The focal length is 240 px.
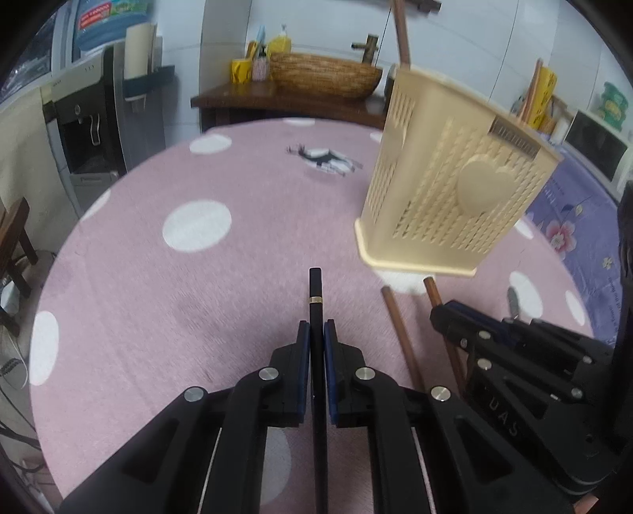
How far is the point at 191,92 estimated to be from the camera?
0.57 metres

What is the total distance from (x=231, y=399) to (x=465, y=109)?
0.17m

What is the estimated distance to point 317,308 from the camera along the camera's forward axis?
129 mm

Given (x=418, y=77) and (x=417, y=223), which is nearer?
(x=418, y=77)

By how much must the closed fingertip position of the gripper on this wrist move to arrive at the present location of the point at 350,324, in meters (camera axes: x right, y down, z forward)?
(0.024, 0.006, 0.033)

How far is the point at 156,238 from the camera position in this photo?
183 millimetres

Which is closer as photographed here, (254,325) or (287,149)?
(254,325)

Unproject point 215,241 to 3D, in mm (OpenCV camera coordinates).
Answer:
(-85, -20, 192)

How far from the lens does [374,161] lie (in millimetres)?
345

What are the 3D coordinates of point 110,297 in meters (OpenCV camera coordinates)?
(-0.162, 0.025, 0.138)

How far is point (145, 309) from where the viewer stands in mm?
141

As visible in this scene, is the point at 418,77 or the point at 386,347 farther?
the point at 386,347

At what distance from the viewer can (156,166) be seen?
0.852 feet

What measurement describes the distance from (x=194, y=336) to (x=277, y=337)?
0.181 ft

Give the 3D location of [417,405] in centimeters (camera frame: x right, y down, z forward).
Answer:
(3.3, 4.6, 6.5)

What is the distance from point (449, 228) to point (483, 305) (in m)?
0.09

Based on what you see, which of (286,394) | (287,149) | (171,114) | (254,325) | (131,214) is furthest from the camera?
(171,114)

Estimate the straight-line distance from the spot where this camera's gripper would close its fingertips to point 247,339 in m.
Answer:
0.05

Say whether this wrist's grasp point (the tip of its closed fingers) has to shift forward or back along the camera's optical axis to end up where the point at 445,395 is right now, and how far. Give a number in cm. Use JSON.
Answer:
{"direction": "back", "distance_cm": 6.8}

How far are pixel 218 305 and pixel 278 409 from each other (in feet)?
0.35

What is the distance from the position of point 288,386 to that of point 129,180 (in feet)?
1.07

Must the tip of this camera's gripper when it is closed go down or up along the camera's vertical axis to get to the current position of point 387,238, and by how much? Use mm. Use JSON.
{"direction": "up", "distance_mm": 55}

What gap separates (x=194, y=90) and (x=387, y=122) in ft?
2.57

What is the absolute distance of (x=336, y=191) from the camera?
10.53 inches

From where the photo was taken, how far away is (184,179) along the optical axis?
0.24 m

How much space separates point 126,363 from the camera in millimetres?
113

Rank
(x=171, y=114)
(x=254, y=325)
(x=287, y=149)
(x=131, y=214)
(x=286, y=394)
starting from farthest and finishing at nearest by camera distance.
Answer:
(x=171, y=114), (x=287, y=149), (x=131, y=214), (x=254, y=325), (x=286, y=394)
